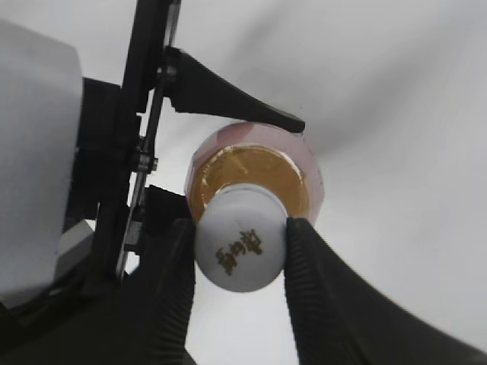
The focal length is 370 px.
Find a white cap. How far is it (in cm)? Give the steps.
Pixel: (240, 230)
Opposite edges: (239, 291), (241, 184)
Size in pixels = sqrt((241 - 239)^2 + (291 - 184)^2) = 107 px
True size: about 3.6 cm
Distance = focal length * true size / size in pixels = 370 * 3.6 / 107 = 12.4 cm
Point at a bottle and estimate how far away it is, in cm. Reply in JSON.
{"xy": [254, 175], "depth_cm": 16.2}
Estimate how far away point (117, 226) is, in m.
0.198
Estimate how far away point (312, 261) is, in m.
0.090
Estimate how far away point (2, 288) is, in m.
0.102
